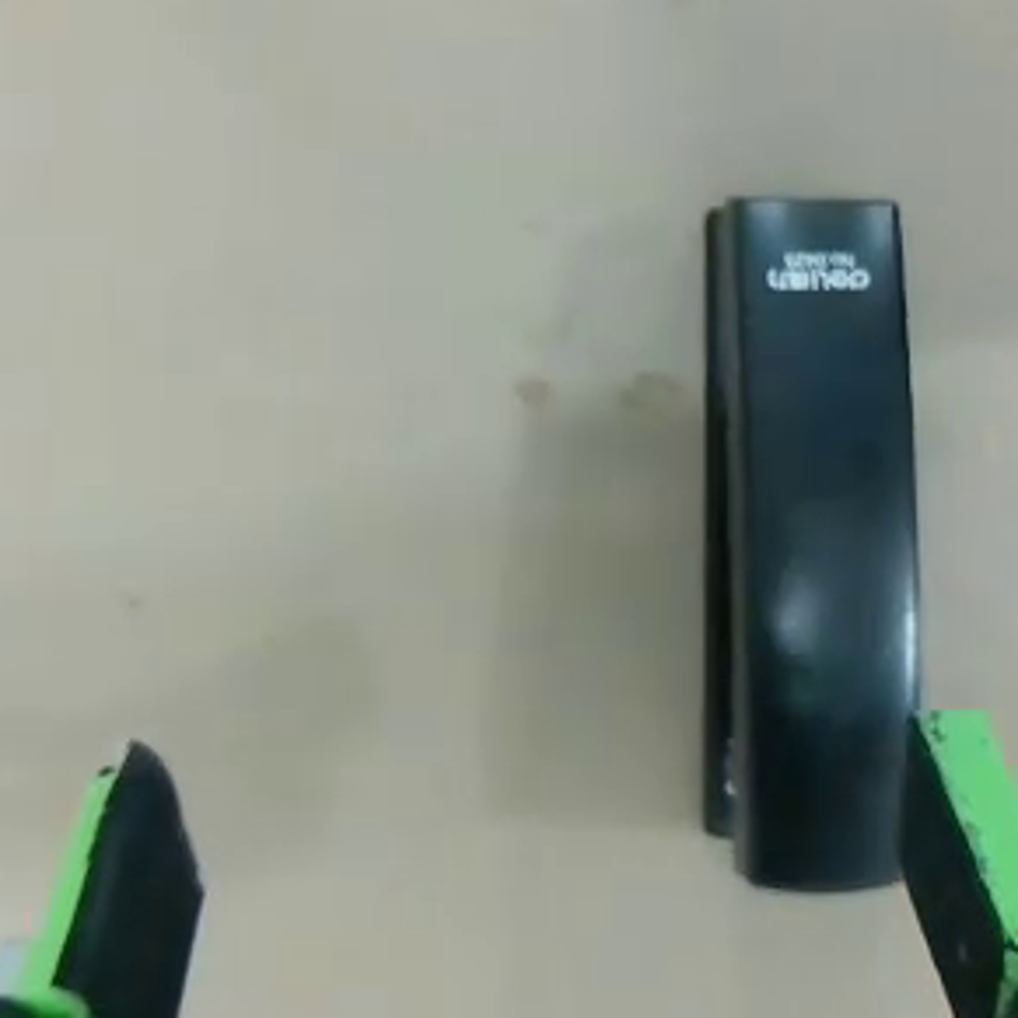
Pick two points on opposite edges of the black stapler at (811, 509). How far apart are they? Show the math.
Actual size: about 10.9 cm
Edge pixels: (811, 201), (811, 890)
Size in pixels = 890 - 201 = 689 px
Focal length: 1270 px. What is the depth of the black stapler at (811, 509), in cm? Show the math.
Depth = focal length * actual size / size in pixels = 1270 * 10.9 / 689 = 20.1 cm
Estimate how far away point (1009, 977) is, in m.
0.101
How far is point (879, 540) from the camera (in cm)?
19.1
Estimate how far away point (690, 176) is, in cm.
23.2
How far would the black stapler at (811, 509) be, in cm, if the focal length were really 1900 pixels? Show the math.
Depth = focal length * actual size / size in pixels = 1900 * 10.9 / 689 = 30.1 cm
